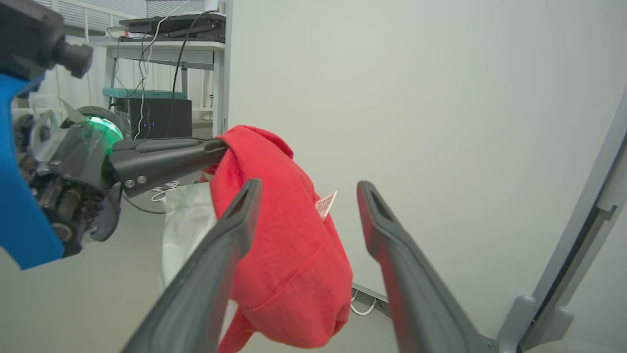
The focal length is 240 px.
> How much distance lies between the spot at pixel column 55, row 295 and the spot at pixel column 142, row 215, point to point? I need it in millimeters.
483 mm
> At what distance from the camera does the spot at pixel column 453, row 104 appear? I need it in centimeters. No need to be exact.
53 cm
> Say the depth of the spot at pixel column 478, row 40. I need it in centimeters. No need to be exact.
48 cm
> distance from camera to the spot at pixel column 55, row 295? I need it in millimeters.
647 mm
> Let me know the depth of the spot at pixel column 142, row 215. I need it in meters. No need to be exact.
1.10 m
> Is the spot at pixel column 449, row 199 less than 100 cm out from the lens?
Yes
